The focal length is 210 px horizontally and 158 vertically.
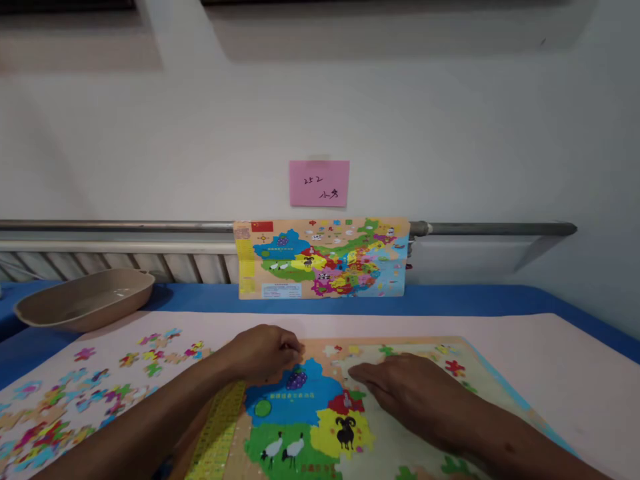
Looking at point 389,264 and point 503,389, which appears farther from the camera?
point 389,264

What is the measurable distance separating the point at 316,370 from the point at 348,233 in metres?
0.36

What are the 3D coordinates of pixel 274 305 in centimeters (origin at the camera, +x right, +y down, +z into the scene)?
(-11.7, 22.3, 53.1)

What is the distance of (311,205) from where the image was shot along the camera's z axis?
0.55 metres

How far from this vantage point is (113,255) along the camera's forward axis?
0.56 metres

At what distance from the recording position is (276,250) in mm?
521

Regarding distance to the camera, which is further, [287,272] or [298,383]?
[287,272]

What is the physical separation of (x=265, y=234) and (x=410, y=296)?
0.43 m

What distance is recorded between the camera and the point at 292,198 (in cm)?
53.5

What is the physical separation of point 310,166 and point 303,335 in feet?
1.61

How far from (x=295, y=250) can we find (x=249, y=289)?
18.3cm

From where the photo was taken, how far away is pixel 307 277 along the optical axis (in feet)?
1.74

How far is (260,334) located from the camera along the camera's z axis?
0.964 ft

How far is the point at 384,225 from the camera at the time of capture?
0.52 m

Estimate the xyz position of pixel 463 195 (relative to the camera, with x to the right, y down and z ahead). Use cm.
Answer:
(110.7, -46.3, 172.2)

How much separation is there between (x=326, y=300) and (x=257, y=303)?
179 mm

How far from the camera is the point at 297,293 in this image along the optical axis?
0.53 m

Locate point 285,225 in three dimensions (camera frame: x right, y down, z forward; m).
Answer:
(-0.083, -0.046, 0.506)

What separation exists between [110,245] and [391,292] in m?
0.77

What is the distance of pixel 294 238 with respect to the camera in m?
0.51

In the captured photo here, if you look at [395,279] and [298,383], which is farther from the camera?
[395,279]
